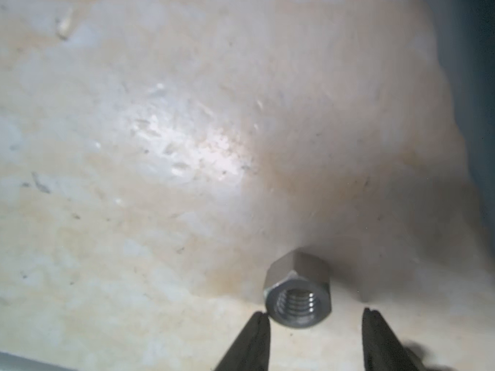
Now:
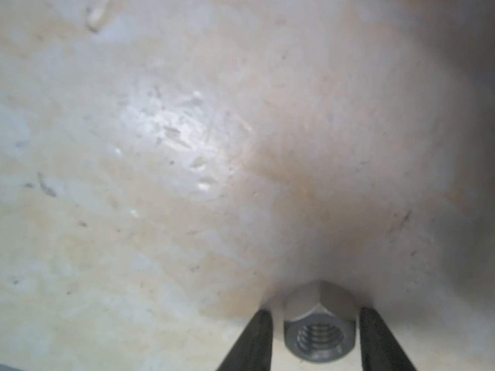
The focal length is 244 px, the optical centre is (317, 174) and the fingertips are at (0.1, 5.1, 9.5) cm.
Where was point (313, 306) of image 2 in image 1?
[287, 273]
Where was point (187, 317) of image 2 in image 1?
[180, 298]
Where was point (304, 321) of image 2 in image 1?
[280, 287]
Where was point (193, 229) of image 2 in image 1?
[174, 212]
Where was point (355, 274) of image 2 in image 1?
[328, 243]
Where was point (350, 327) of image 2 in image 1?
[324, 290]
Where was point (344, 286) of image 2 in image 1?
[320, 256]
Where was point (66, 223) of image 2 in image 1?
[62, 217]
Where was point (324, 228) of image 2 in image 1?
[292, 201]
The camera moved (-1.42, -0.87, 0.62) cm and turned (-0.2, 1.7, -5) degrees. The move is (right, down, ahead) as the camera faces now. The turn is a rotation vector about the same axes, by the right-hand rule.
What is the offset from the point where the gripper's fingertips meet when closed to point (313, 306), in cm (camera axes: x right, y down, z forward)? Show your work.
Match in image 1: (287, 273)
Lens distortion: small
With the camera's turn undone = (287, 273) rotated by (0.2, -1.7, 5) degrees = (271, 269)
Disparity in x = 271 - 313 = -42 px
Pixels from centre = 271 - 317 = -46 px
Depth = (focal length · move right - pixels from centre · move ahead) / disparity = (244 · (-1.42) - (-46) · 0.62) / (-42) = (-346.48 - (-28.52)) / (-42) = -317.96 / (-42) = 7.6 cm
Right of the camera ≈ -0.1 cm
Down from the camera ≈ 3.8 cm
Offset = (right, down, depth) - fingertips = (-0.1, 3.8, 7.6) - (0.1, 5.1, 9.5) = (-0.2, -1.3, -1.9) cm
Would the fingertips close on that exact spot? no
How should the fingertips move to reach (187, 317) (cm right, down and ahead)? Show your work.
Match in image 1: (180, 298)
Lens distortion: small
With the camera's turn undone = (180, 298) rotated by (0.2, -1.7, 5) degrees = (160, 286)
Disparity in y = 286 - 317 = -31 px
Pixels from centre = 286 - 174 = 112 px
Depth = (focal length · move down - pixels from centre · move ahead) / disparity = (244 · (-0.87) - 112 · 0.62) / (-31) = (-212.28 - 69.44) / (-31) = -281.72 / (-31) = 9.1 cm
Right of the camera ≈ -4.8 cm
Down from the camera ≈ 4.9 cm
Offset = (right, down, depth) - fingertips = (-4.8, 4.9, 9.1) - (0.1, 5.1, 9.5) = (-4.9, -0.2, -0.4) cm
Would the fingertips close on that exact spot? maybe
